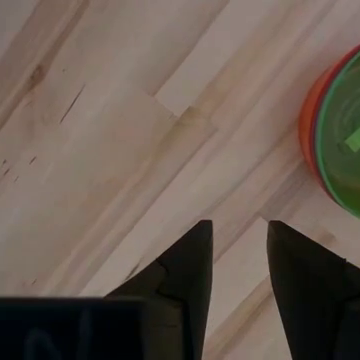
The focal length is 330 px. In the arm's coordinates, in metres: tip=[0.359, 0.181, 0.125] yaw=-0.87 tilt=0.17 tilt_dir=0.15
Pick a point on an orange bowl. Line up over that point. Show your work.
Orange bowl: at (309, 119)
Going straight down, the gripper lands at: (213, 172)
Gap right in the image ≈ 0.055 m
Gap up in the image ≈ 0.039 m
Image right, in the arm's axes = (cos(yaw), sin(yaw)) = (cos(-0.87), sin(-0.87)) = (0.645, -0.764)
Image up, in the arm's axes = (-sin(yaw), cos(yaw)) = (0.764, 0.645)
Move = gap right × image right + gap up × image up = 0.055 × (0.645, -0.764) + 0.039 × (0.764, 0.645) = (0.065, -0.017) m
New position = tip + move = (0.359, 0.181) + (0.065, -0.017) = (0.424, 0.164) m
Length of the move = √(0.065² + (-0.017)²) = 0.067 m
Lined up already (within 0.02 m)? 0.067 ≥ 0.02, so no
